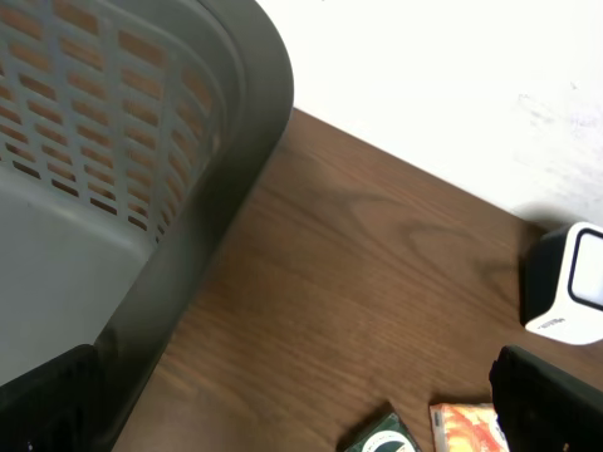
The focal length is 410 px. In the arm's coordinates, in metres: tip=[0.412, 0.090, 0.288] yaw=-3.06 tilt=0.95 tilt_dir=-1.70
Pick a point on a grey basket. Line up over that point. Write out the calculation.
Grey basket: at (89, 113)
Where the gripper would land: (189, 413)
Offset right in the image ≈ -0.096 m
Offset up in the image ≈ 0.166 m
Image right, in the arm's axes = (cos(yaw), sin(yaw)) = (cos(-3.06), sin(-3.06)) = (-0.997, -0.082)
Image up, in the arm's axes = (-sin(yaw), cos(yaw)) = (0.082, -0.997)
Move = offset right * image right + offset up * image up = -0.096 * (-0.997, -0.082) + 0.166 * (0.082, -0.997) = (0.109, -0.158) m
New position = tip + move = (0.412, 0.090) + (0.109, -0.158) = (0.521, -0.068) m
Distance to move = sqrt(0.109^2 + (-0.158)^2) = 0.192 m
Lined up before moving (within 0.02 m)? 0.192 >= 0.02, so no
